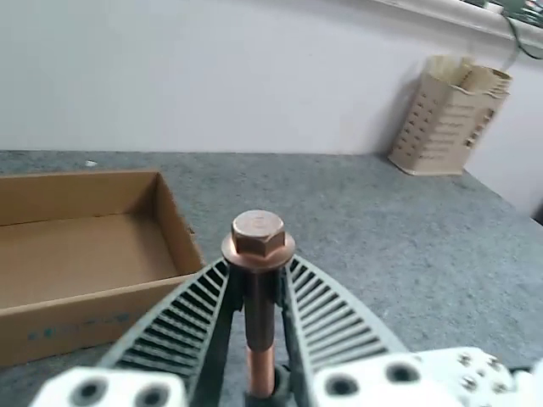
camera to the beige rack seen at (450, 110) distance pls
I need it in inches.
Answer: ~25.0 inches.
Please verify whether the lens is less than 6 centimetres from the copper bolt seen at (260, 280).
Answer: Nope.
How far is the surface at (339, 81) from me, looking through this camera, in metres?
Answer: ~0.582 metres.
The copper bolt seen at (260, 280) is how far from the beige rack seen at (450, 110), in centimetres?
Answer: ~62.7 centimetres.
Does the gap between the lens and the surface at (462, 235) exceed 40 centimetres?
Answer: Yep.
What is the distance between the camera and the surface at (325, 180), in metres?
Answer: ~0.574 metres.
